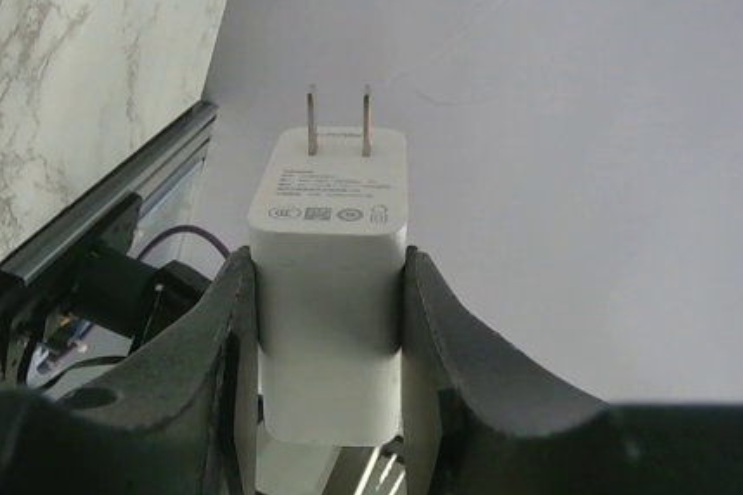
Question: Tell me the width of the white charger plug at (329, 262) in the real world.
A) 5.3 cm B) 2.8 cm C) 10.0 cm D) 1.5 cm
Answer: B) 2.8 cm

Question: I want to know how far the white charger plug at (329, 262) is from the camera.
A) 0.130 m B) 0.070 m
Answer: A) 0.130 m

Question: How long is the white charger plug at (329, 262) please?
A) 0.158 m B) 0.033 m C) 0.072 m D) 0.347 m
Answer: C) 0.072 m

